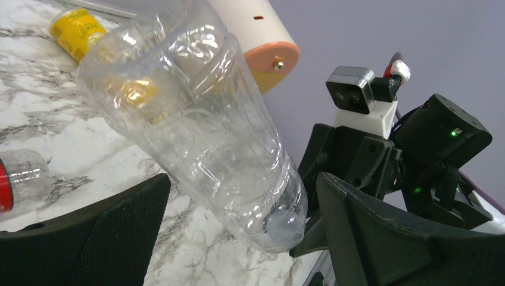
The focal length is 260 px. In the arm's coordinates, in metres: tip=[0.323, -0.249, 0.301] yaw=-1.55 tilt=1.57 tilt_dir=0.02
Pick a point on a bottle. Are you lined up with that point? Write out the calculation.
Bottle: at (25, 179)
Where the gripper would land if lowered straight down: (242, 178)
Gap right in the image ≈ -0.095 m
Gap up in the image ≈ 0.065 m
Image right, in the arm's axes = (cos(yaw), sin(yaw)) = (cos(-1.55), sin(-1.55)) = (0.021, -1.000)
Image up, in the arm's axes = (-sin(yaw), cos(yaw)) = (1.000, 0.021)
Move = gap right * image right + gap up * image up = -0.095 * (0.021, -1.000) + 0.065 * (1.000, 0.021) = (0.063, 0.096) m
Target = tip + move = (0.323, -0.249) + (0.063, 0.096) = (0.386, -0.153) m
Length of the move = sqrt(0.063^2 + 0.096^2) = 0.115 m
Lined up (within 0.02 m)? 0.115 >= 0.02, so no
